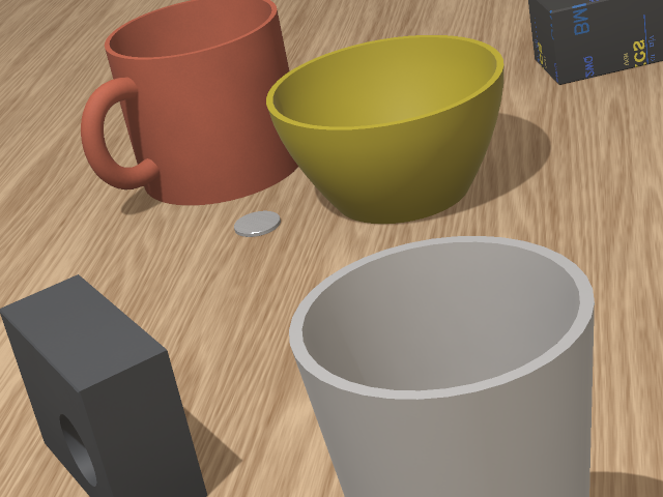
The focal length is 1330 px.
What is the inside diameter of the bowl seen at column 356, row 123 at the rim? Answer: 3.7 in.
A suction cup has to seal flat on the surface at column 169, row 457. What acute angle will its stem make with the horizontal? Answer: 0°.
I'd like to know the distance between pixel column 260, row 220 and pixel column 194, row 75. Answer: 2.7 in.
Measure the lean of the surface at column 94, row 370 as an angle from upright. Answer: 90°.
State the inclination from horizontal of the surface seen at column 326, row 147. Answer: 78°.
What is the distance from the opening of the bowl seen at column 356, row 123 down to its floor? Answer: 2.0 in.
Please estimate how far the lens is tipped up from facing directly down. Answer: 62°.
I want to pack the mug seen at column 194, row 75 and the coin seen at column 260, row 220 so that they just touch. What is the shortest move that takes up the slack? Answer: 0.9 in.
